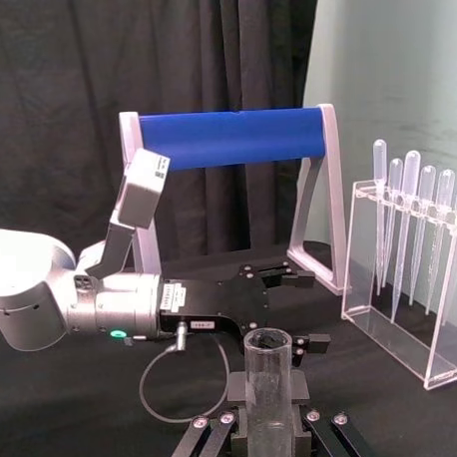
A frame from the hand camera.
How much jaw opening does the blue bar at pixel (x=198, y=140) require? Tell me briefly.
Something like 6.9cm.
Check which of the tube at pixel (x=275, y=363) and the blue bar at pixel (x=198, y=140) is farther from the camera. Tell me briefly.
That's the blue bar.
